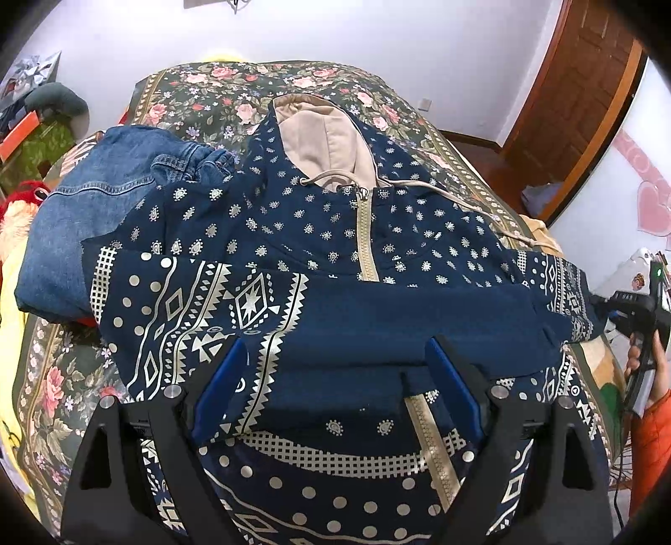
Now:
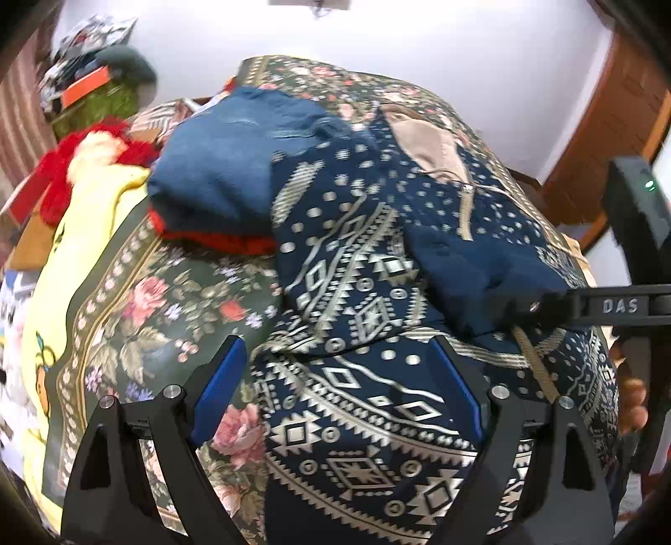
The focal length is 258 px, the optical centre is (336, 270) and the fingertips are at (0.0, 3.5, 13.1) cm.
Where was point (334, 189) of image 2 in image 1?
[138, 269]
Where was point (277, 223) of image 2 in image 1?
[98, 324]
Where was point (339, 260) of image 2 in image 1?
[163, 351]
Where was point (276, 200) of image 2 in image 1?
[91, 299]
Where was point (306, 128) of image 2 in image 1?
[149, 172]
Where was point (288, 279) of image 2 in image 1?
[128, 376]
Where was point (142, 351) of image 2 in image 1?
[58, 439]
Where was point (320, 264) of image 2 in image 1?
[149, 356]
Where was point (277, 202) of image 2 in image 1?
[92, 301]
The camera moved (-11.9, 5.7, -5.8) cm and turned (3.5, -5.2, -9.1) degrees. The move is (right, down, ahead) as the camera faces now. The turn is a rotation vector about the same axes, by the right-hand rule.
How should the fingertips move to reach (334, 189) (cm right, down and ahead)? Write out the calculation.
In image 1: (138, 269)
Lens distortion: too large to triangulate
Depth by eye: about 21.3 cm
Right of the camera: about -0.1 cm
Down from the camera: about -6.9 cm
From the fingertips = (right, down, depth) - fingertips = (-0.1, -6.9, 21.3) - (0.0, 3.5, 13.1) = (-0.1, -10.4, 8.2) cm
Between the fingers? no
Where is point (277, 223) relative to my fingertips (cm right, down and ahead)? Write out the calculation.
In image 1: (98, 324)
Lens distortion: too large to triangulate
Depth by eye: about 19.6 cm
Right of the camera: about -4.6 cm
Down from the camera: about -3.7 cm
From the fingertips = (right, down, depth) - fingertips = (-4.6, -3.7, 19.6) - (0.0, 3.5, 13.1) = (-4.6, -7.2, 6.5) cm
Between the fingers? no
